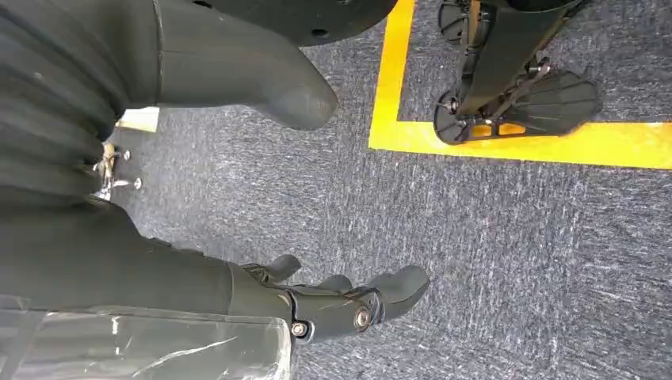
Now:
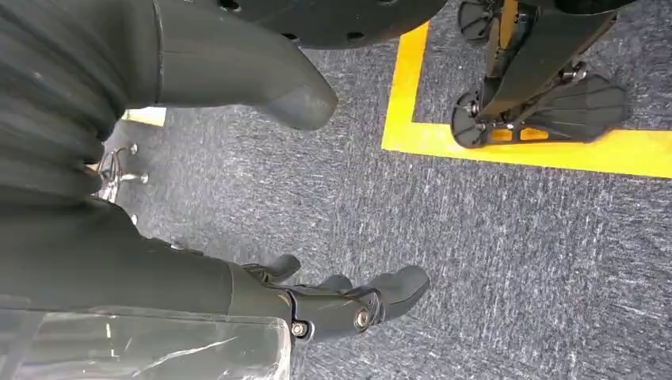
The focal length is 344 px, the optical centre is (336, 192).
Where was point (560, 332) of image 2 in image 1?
[542, 319]
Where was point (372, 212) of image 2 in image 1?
[360, 210]
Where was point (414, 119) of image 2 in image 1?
[399, 118]
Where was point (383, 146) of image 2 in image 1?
[370, 144]
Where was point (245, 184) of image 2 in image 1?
[237, 187]
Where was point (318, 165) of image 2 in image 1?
[308, 166]
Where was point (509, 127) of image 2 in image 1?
[488, 122]
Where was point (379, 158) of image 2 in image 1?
[367, 157]
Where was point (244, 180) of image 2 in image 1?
[236, 182]
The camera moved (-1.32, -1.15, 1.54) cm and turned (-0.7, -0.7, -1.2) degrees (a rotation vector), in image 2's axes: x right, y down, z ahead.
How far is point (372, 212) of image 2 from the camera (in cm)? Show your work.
Same point in image 1: (360, 210)
Lens distortion: small
With the camera's turn undone = (360, 210) rotated by (0.7, 0.7, 1.2) degrees = (364, 206)
Disparity in x = 364 − 372 = -8 px, too small to triangulate
Depth by eye ≈ 67.2 cm
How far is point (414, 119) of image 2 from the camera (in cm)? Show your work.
Same point in image 1: (399, 118)
Lens distortion: small
With the camera's turn undone = (399, 118) rotated by (0.7, 0.7, 1.2) degrees = (405, 115)
Disparity in x = 405 − 414 = -9 px, too small to triangulate
Depth by eye ≈ 62.1 cm
